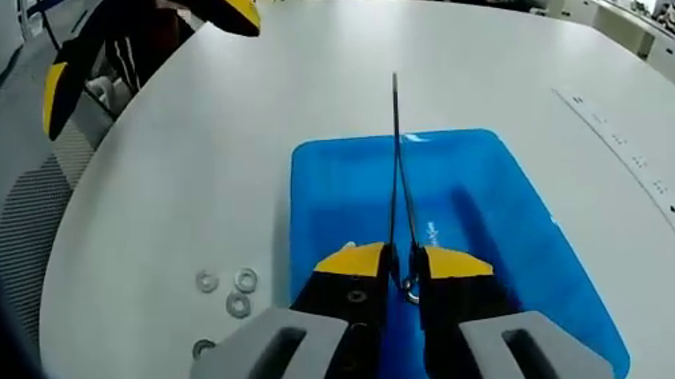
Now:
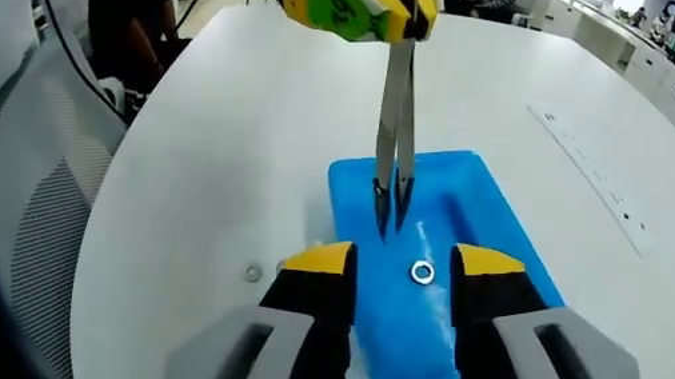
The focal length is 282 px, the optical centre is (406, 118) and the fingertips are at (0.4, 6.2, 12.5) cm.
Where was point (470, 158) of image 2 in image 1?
[486, 137]
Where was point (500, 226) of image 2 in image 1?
[528, 218]
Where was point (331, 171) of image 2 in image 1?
[300, 151]
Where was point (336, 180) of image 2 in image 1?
[307, 163]
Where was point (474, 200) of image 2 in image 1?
[494, 186]
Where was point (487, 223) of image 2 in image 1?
[511, 216]
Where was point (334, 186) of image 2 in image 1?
[298, 168]
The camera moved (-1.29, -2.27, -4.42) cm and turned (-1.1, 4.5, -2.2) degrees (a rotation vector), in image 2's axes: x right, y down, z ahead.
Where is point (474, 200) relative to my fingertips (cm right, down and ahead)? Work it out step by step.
In image 1: (494, 186)
Lens distortion: too large to triangulate
Estimated depth ≈ 22.2 cm
Right of the camera ≈ 5.7 cm
Down from the camera ≈ 6.8 cm
Offset = (right, down, depth) − fingertips = (5.7, 6.8, 22.2) − (0.4, 6.2, 12.5) = (5.3, 0.6, 9.7) cm
Would the fingertips close on that exact spot? no
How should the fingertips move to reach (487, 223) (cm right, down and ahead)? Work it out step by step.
In image 1: (511, 216)
Lens distortion: too large to triangulate
Estimated depth ≈ 20.3 cm
Right of the camera ≈ 6.4 cm
Down from the camera ≈ 8.2 cm
Offset = (right, down, depth) − fingertips = (6.4, 8.2, 20.3) − (0.4, 6.2, 12.5) = (6.0, 2.0, 7.8) cm
Would the fingertips close on that exact spot? no
